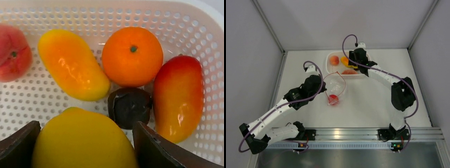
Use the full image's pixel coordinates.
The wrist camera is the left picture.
How broad is the yellow-orange mango at <73, 64>? -> ~0.062 m.
What does the dark fruit at <129, 107> measure across? -> ~0.051 m.
In this picture, how far from the camera is the red-yellow fruit at <178, 98>? -> ~0.244 m.
How big is the yellow-orange mango at <73, 64> along its longest side? -> ~0.114 m.
